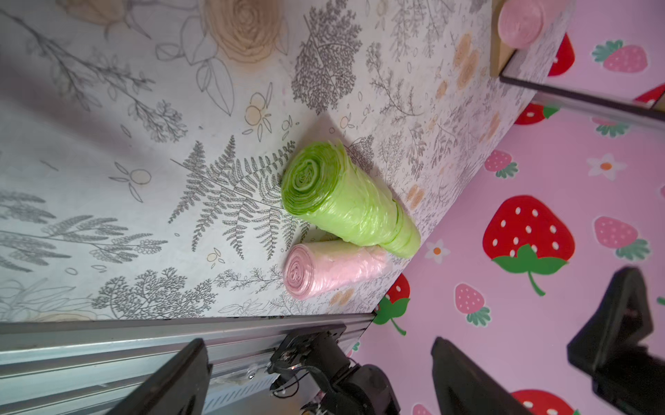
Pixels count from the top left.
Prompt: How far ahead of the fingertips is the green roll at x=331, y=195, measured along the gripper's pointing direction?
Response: 3.2 inches

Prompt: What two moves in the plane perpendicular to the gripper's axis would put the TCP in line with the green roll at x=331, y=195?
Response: Right by 0.2 inches / up by 1.2 inches

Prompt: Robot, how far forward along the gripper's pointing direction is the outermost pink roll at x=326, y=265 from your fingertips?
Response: 4.6 inches

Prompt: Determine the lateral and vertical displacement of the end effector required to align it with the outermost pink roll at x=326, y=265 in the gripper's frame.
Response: Right by 0.1 inches / down by 2.1 inches

